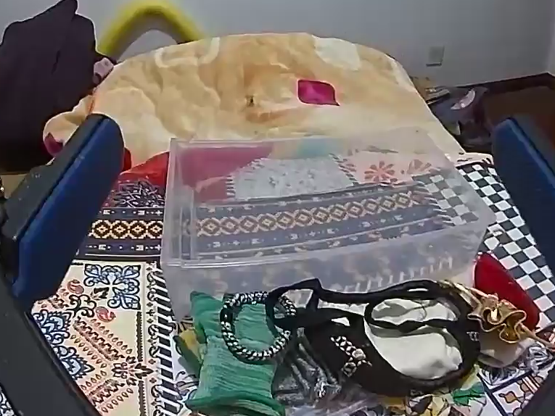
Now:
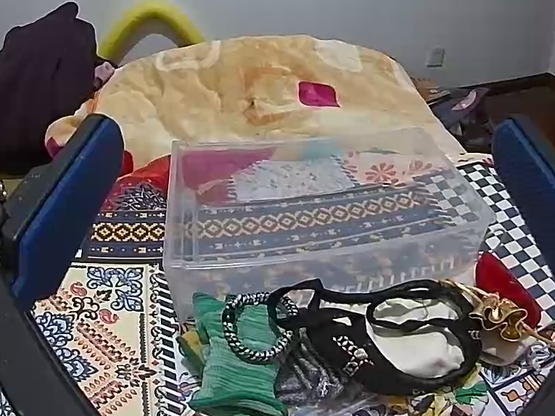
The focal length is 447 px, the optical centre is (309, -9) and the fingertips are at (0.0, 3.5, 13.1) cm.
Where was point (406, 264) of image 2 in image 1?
[405, 264]
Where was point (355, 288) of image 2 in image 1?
[354, 288]
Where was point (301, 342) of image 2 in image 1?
[299, 342]
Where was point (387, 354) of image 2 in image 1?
[385, 354]
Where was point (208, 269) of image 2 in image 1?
[206, 268]
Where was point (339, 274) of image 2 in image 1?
[338, 273]
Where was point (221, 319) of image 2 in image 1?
[219, 318]
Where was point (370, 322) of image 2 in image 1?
[368, 323]
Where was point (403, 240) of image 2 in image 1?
[401, 239]
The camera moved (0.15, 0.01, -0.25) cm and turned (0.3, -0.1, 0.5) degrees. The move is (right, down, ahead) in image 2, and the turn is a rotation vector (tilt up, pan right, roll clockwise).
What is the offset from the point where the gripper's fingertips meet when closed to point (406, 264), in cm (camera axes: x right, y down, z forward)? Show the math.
In image 1: (405, 264)
Lens distortion: too large to triangulate
Depth by eye: about 28.9 cm
Right of the camera: about 7.4 cm
Down from the camera: about 20.9 cm
From the fingertips = (right, down, depth) - fingertips = (7.4, 20.9, 28.9) - (0.0, 3.5, 13.1) = (7.4, 17.4, 15.8) cm
Would the fingertips close on that exact spot? no
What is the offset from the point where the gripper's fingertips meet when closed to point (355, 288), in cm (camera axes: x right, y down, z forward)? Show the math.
In image 1: (354, 288)
Lens distortion: too large to triangulate
Depth by eye: about 28.9 cm
Right of the camera: about 3.6 cm
Down from the camera: about 23.1 cm
From the fingertips = (right, down, depth) - fingertips = (3.6, 23.1, 28.9) - (0.0, 3.5, 13.1) = (3.6, 19.6, 15.8) cm
Would the fingertips close on that exact spot? no
